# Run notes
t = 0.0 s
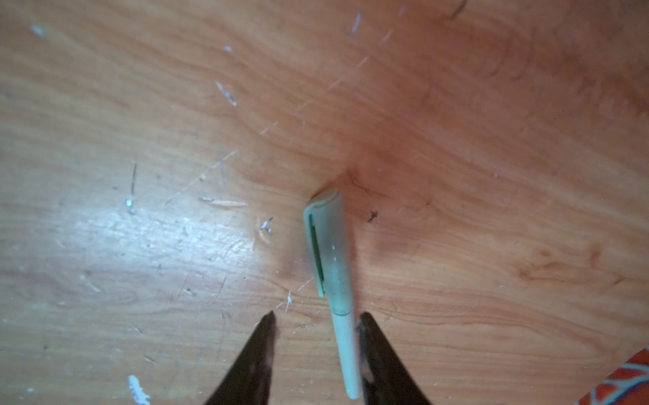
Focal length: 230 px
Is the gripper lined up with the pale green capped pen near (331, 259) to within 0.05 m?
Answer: Yes.
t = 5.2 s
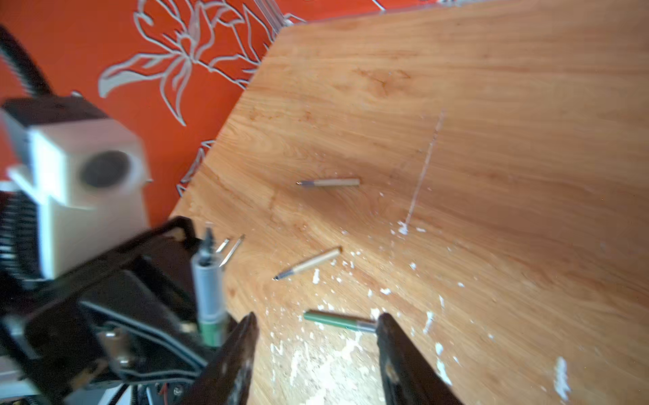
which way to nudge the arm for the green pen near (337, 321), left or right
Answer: Right.
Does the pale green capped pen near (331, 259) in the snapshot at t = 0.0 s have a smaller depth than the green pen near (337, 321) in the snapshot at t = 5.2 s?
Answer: Yes.
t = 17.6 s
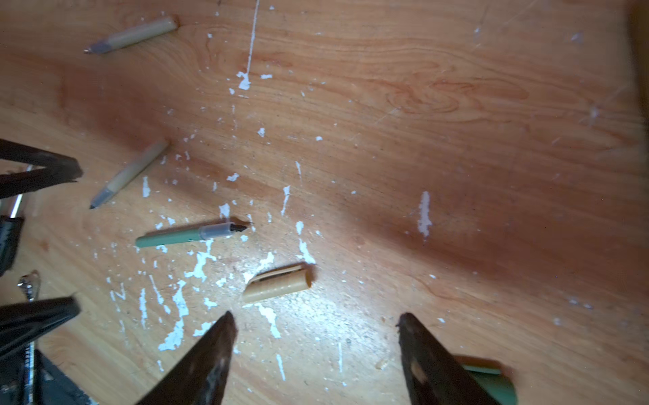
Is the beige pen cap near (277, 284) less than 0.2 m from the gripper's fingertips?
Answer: Yes.
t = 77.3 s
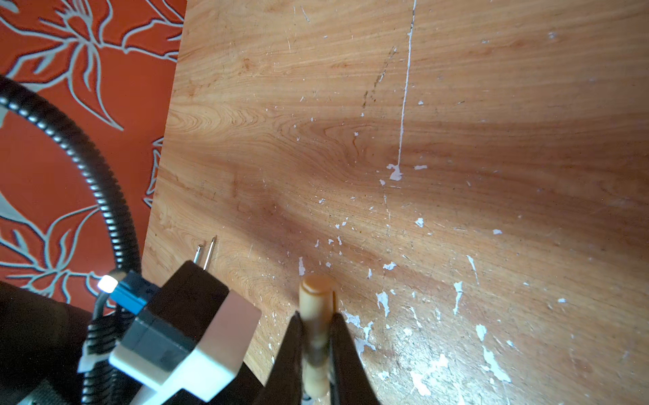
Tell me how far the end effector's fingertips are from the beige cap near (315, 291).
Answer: 0.022 m.
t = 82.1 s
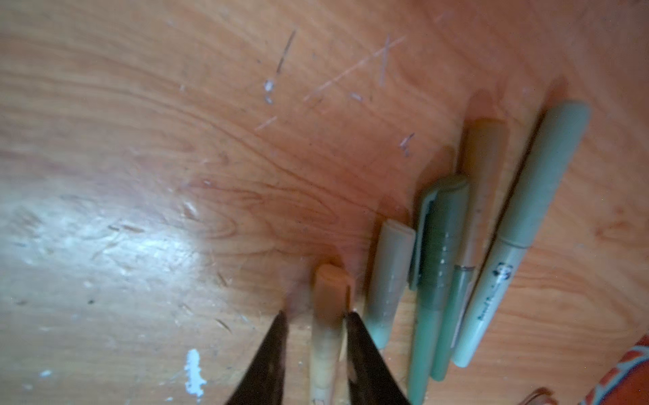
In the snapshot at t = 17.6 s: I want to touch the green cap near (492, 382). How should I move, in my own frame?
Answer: 0.105 m right, 0.066 m down and 0.011 m forward.
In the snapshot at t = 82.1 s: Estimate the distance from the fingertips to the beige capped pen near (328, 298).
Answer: 0.016 m.
